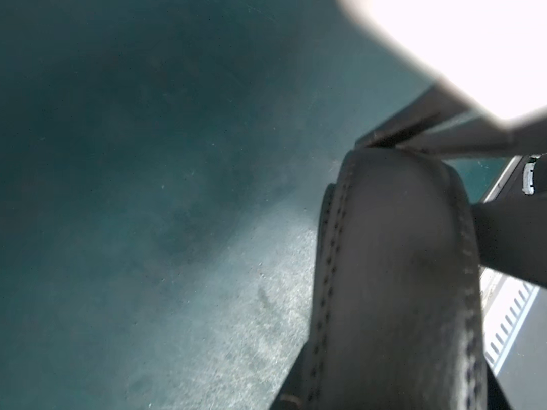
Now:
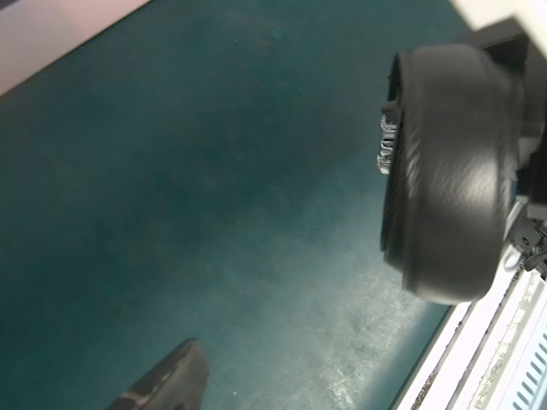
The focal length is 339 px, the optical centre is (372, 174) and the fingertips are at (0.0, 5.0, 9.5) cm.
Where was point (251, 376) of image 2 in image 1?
[173, 383]
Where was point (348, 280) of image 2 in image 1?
[303, 266]
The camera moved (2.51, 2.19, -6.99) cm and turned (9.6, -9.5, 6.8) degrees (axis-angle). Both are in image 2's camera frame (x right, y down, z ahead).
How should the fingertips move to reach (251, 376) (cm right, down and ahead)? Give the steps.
Same point in image 1: (173, 383)
Lens distortion: small
Corrected for the turn = (173, 383) rotated by (-9.6, 9.5, -6.8) degrees = (252, 471)
Shift in y = 471 - 376 = 95 px
Pixels from centre = 471 - 174 = 297 px
Depth = (focal length * move down - pixels from centre * move ahead) / shift = (339 * 2.19 - 297 * (-6.99)) / 95 = (742.41 - (-2076.03)) / 95 = 2818.44 / 95 = 29.7 cm
Right of the camera ≈ -10.6 cm
Down from the camera ≈ 16.6 cm
From the fingertips = (right, down, depth) - fingertips = (-10.6, 16.6, 29.7) - (0.0, 5.0, 9.5) = (-10.6, 11.6, 20.2) cm
Between the fingers? no
